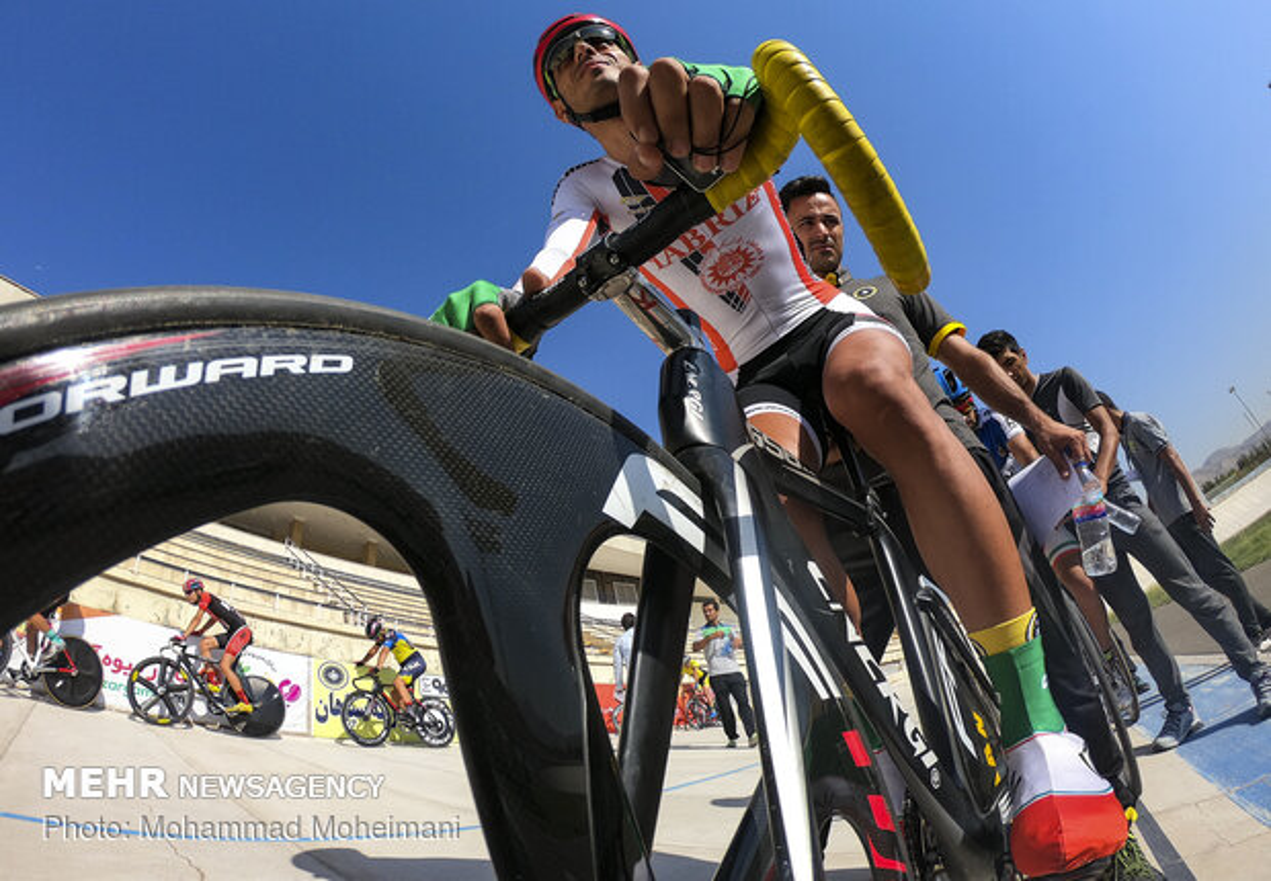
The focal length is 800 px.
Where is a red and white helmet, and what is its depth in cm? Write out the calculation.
Pixel: (566, 42)
Opposite edges: (534, 66), (618, 25)
Apparent span = sqrt((618 - 534)**2 + (66 - 25)**2) = 93 px
True span ~ 21.0 cm
Distance = focal length * true span / apparent span = 800 * 21.0 / 93 = 180.6 cm
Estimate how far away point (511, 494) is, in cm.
129.0
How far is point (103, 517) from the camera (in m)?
0.968
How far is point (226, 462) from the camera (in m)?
1.048
